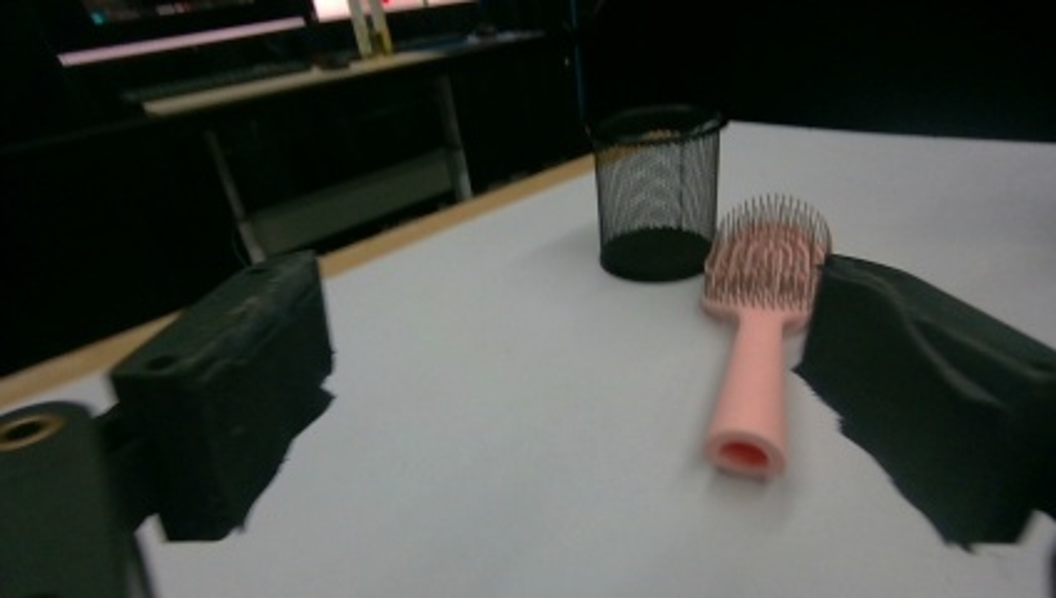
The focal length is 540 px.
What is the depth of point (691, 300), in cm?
34.7
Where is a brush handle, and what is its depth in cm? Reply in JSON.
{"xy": [745, 429], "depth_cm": 20.6}
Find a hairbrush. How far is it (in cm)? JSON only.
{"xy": [770, 247], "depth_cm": 34.2}
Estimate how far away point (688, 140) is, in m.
0.323
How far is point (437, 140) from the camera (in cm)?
193.9
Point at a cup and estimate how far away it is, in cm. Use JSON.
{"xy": [653, 143], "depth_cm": 32.0}
